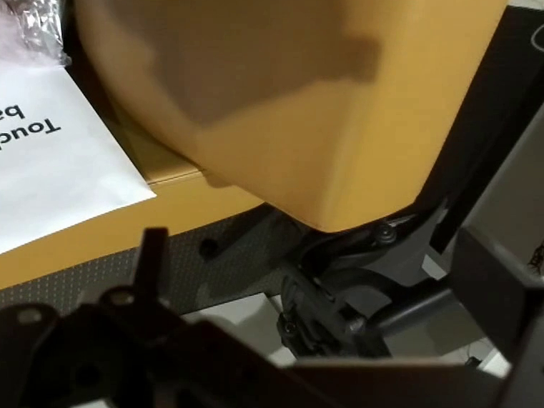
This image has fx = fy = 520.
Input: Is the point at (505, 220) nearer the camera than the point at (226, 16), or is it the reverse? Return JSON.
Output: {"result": "point at (226, 16)"}
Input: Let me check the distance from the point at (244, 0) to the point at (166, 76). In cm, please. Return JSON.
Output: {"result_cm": 13.7}
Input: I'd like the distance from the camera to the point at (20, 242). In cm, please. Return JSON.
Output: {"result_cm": 44.1}
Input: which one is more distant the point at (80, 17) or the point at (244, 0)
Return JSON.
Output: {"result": "point at (80, 17)"}
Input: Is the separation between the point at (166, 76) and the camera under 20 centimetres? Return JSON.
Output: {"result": false}
